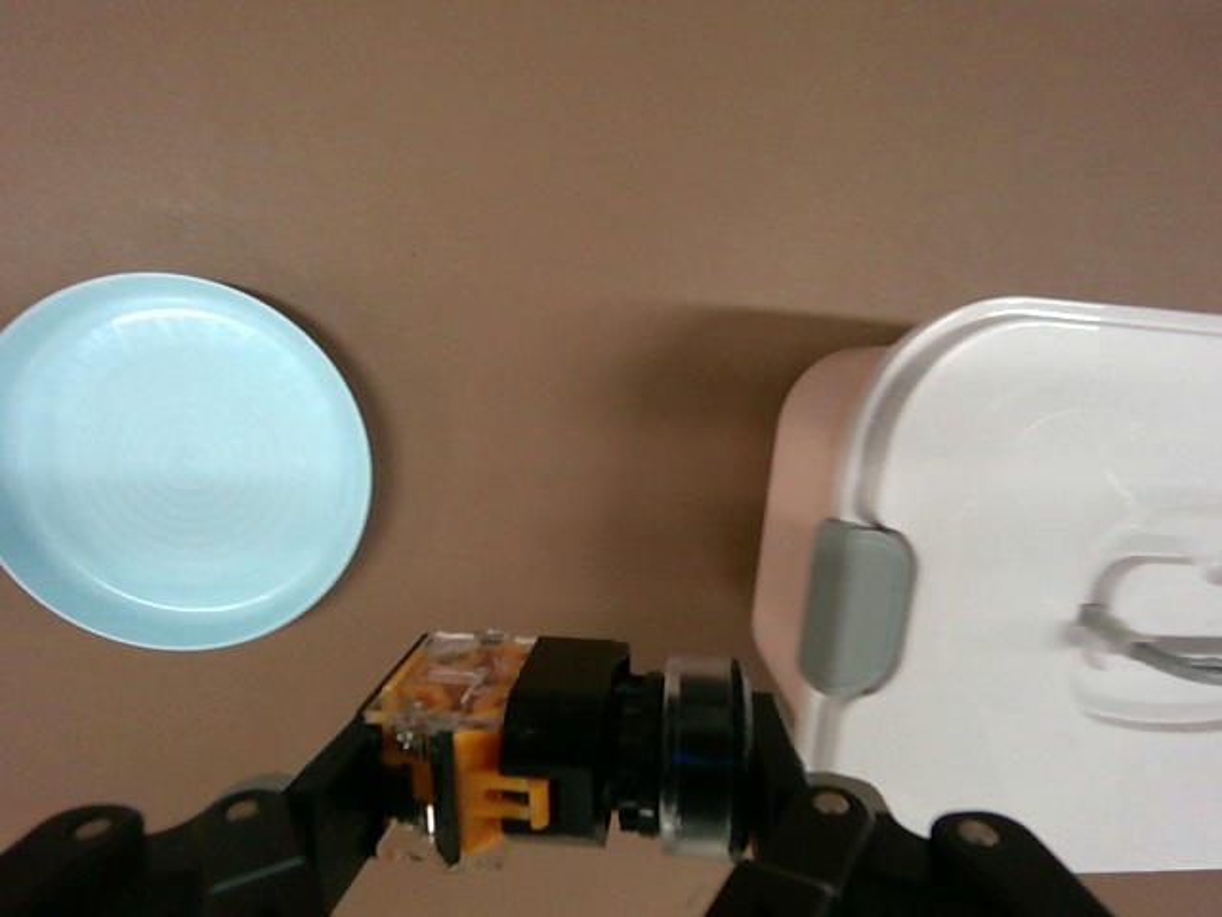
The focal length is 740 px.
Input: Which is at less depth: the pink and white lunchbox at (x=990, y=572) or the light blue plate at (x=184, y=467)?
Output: pink and white lunchbox
